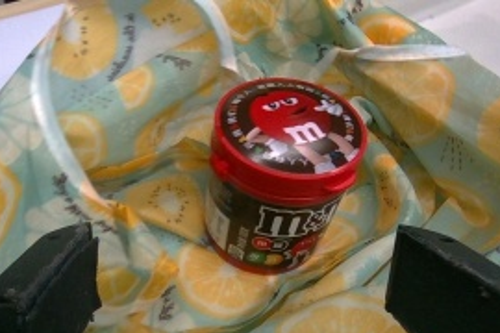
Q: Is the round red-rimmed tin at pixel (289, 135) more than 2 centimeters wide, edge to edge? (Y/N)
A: Y
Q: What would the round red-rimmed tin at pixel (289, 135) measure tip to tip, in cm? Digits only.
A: 9.2
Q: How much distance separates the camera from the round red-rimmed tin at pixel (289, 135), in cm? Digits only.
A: 15.9
